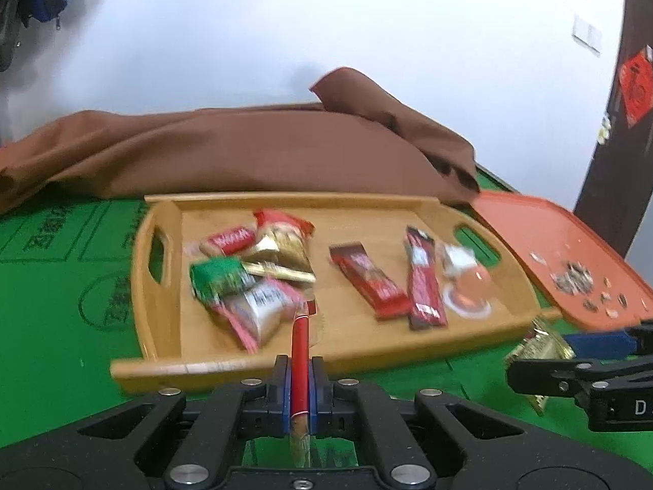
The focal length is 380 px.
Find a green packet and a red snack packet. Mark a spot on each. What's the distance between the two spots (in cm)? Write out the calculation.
Green packet: pixel (216, 279), depth ≈ 27.0 cm
Red snack packet: pixel (389, 302), depth ≈ 29.4 cm
Offset across the image ≈ 13.3 cm
Depth offset = 29.4 - 27.0 = 2.4 cm
Distance = √(offset across the image² + depth offset²) = √(13.3² + 2.4²) = 13.5 cm
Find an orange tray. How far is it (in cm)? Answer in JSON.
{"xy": [532, 224], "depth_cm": 53.4}
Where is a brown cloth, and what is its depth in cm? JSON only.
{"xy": [359, 140], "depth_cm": 55.8}
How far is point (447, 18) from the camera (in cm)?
81.3
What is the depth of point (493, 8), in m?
0.795
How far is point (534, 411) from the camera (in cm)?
23.7
